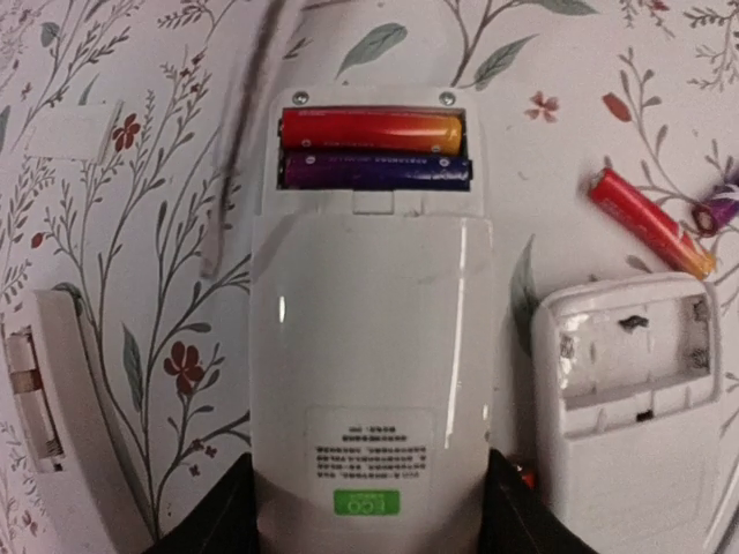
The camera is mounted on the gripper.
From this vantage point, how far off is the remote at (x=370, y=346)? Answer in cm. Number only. 8.1
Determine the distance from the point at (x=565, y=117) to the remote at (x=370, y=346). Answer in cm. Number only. 8.6
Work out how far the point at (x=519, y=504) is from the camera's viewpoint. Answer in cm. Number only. 6.5
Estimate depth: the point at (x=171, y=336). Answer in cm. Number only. 11.1
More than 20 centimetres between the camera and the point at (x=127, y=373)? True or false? false
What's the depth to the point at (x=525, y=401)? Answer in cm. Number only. 9.5
